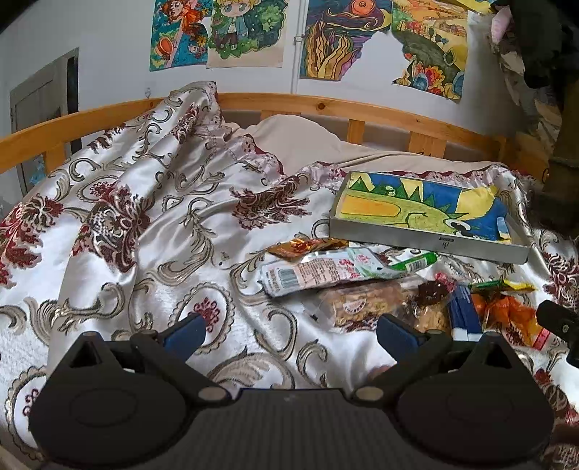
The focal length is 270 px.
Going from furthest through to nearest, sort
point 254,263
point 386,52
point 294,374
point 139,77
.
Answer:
1. point 139,77
2. point 386,52
3. point 254,263
4. point 294,374

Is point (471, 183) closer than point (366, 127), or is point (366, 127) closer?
point (471, 183)

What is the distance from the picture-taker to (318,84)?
709 mm

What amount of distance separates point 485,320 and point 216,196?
0.415m

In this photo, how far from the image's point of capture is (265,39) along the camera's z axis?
2.118 ft

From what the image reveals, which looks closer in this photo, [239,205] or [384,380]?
[384,380]

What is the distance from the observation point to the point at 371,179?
58.7 cm

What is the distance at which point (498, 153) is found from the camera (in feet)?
2.092

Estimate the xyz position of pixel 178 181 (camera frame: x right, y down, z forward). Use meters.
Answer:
(-0.228, -0.141, 0.494)

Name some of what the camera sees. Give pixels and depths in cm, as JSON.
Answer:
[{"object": "blue packet", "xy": [464, 308], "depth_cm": 25.0}, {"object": "flowered bedspread", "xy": [144, 235], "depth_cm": 31.2}, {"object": "orange wrapper", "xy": [506, 313], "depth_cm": 22.8}, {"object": "shallow grey tray", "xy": [426, 243], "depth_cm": 37.1}]

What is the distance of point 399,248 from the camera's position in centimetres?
39.7

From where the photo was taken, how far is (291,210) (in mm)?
466

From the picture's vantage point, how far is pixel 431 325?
24.6 centimetres

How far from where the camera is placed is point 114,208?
11.30 inches

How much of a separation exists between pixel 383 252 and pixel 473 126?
0.689 meters

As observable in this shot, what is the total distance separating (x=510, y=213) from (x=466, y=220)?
0.114 meters

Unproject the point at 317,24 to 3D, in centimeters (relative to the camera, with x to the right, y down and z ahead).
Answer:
(7.8, -69.4, 59.8)

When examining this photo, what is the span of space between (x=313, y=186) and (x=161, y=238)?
35.0cm
